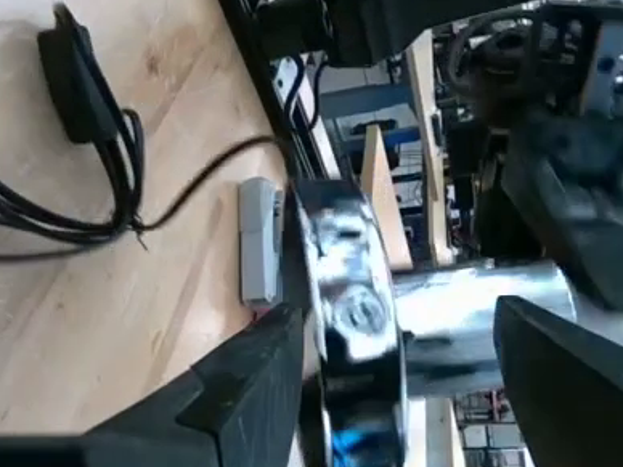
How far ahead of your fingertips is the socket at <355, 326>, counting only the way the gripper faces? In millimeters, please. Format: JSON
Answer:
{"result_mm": 14}
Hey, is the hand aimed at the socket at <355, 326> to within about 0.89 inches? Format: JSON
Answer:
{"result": true}
